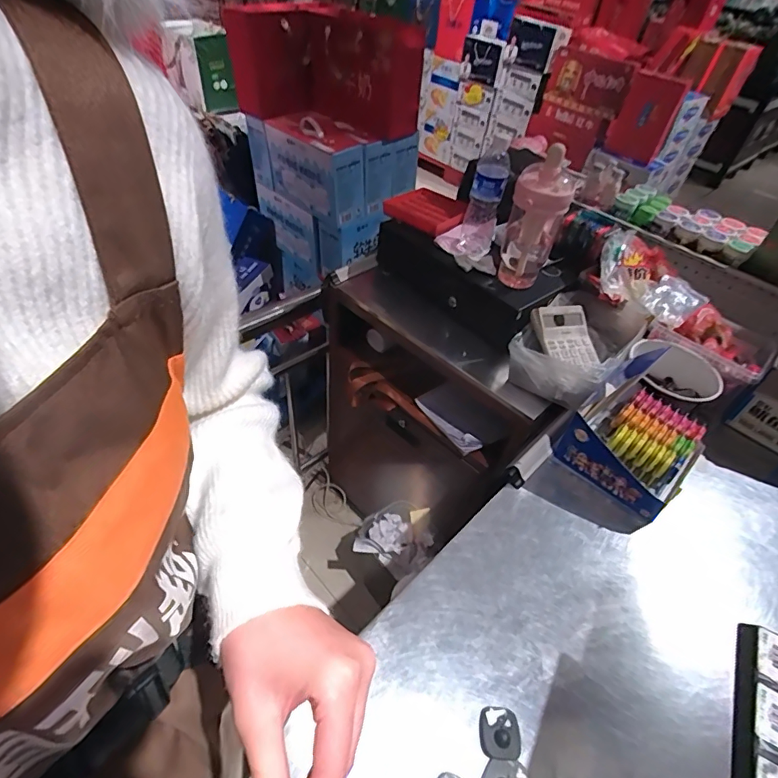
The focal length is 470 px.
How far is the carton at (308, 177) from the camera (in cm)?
139.1
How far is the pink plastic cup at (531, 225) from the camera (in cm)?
84.3
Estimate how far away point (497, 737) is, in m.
0.485
